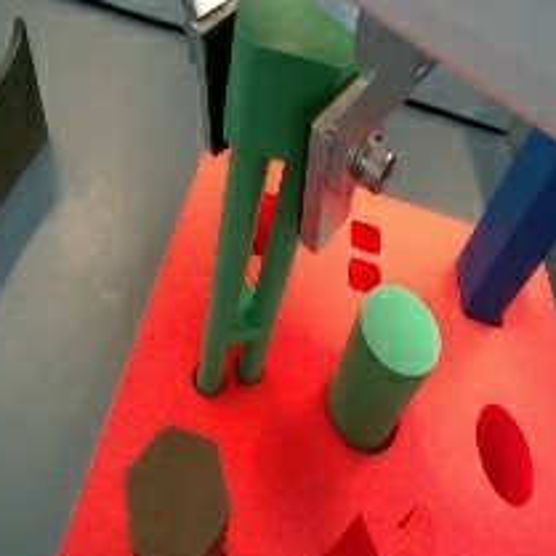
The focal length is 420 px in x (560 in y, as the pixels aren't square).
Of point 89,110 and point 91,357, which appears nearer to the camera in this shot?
point 91,357

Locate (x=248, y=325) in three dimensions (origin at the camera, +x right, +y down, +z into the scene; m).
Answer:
(-0.013, 0.015, 0.176)

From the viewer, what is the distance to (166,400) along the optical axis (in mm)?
186

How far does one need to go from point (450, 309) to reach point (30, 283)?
261 mm

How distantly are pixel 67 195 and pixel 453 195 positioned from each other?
32.4 cm

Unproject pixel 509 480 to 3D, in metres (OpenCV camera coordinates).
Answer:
(0.116, 0.076, 0.218)

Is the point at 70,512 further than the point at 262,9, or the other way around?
the point at 70,512

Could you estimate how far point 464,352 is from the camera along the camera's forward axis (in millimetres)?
231

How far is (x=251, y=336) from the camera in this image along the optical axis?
0.175 m

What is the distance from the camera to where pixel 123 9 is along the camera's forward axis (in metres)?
0.436

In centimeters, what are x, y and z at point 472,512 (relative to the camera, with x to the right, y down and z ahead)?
(8.4, 7.6, 18.7)

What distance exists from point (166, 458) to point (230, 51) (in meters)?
0.099

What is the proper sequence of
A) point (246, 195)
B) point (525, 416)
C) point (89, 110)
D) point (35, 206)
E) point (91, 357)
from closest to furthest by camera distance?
point (246, 195)
point (525, 416)
point (91, 357)
point (35, 206)
point (89, 110)

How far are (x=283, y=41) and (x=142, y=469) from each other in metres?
0.100

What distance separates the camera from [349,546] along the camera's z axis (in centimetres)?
14.1

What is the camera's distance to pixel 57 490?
0.207 metres

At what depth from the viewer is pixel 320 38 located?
11.6 cm

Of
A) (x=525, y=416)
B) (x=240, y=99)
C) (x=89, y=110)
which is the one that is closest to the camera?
(x=240, y=99)

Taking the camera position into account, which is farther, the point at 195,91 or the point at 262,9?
the point at 195,91

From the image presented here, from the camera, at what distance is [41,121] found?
31.3 centimetres

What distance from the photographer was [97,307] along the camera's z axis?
10.26 inches

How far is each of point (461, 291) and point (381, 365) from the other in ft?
0.381
